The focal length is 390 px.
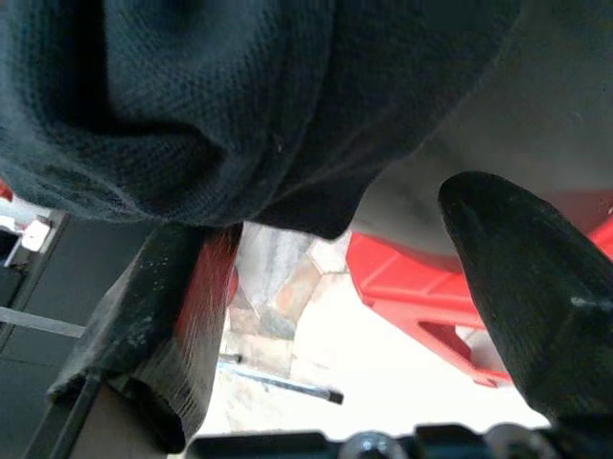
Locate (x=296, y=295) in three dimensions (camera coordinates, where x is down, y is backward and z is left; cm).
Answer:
(19.6, -110.4, 2.7)

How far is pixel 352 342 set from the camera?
0.88 metres

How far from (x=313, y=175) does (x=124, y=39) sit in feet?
0.12

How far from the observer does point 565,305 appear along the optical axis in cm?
6.0

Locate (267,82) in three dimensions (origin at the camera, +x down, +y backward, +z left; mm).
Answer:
(-20, -55, 5)

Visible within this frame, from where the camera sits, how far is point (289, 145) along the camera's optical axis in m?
0.06

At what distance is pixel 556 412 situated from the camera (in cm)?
6.4

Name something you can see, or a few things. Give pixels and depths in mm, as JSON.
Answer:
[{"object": "dark cloth", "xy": [239, 105], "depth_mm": 55}]

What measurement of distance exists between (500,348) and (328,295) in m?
0.94

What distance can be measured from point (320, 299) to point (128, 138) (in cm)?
98.5

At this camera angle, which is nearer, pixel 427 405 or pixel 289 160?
pixel 289 160

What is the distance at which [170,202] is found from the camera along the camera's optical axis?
0.198 feet

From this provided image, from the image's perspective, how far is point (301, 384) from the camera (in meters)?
0.93

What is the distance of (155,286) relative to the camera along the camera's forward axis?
0.06m

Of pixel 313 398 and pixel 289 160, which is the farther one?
pixel 313 398

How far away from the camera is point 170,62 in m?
0.05

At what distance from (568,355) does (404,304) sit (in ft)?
1.08
